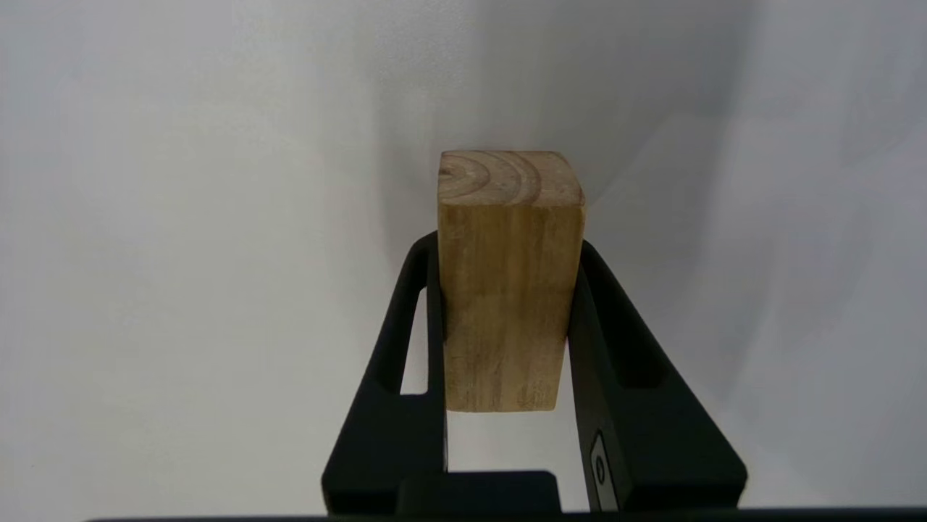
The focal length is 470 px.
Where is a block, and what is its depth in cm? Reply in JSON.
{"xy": [508, 283], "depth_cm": 10.4}
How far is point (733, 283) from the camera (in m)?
0.134
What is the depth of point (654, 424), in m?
0.072
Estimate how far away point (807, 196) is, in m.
0.118
